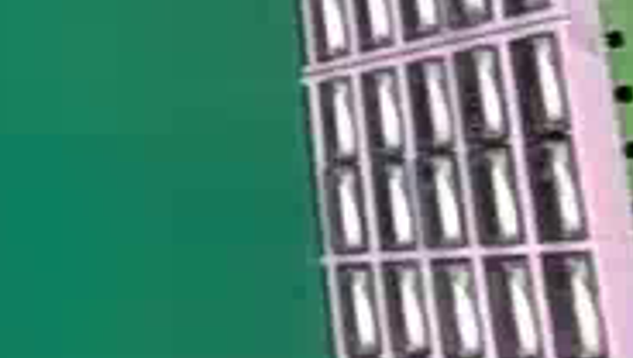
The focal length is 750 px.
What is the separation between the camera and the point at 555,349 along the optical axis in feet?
1.896

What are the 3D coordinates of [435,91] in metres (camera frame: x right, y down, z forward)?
(0.093, -0.072, 0.620)

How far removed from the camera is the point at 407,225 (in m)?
0.630

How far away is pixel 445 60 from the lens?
2.019 ft

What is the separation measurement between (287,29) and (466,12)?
0.156m

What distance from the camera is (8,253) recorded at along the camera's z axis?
382mm

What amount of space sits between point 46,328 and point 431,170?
0.338m

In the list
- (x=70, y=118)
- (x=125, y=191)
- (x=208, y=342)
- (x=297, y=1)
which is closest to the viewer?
(x=70, y=118)

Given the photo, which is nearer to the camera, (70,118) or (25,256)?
(25,256)

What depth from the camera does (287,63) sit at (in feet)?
2.169

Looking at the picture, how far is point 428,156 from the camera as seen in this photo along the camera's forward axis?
621mm

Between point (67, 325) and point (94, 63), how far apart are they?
0.162 metres

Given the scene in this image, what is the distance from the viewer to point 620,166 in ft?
2.239

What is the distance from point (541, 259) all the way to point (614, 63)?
0.749ft

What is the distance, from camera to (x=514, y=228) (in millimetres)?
590

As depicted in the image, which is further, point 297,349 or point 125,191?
point 297,349

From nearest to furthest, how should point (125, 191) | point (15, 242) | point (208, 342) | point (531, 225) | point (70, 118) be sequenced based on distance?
point (15, 242) → point (70, 118) → point (125, 191) → point (208, 342) → point (531, 225)

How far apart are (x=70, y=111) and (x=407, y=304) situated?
0.326 metres

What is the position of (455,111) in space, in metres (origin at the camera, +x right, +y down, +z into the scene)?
(0.107, -0.054, 0.610)

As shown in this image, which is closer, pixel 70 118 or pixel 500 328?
pixel 70 118

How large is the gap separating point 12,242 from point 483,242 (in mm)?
360

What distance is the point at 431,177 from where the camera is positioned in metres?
0.621

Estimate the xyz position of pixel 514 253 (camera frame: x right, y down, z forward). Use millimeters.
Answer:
(143, 53, 590)
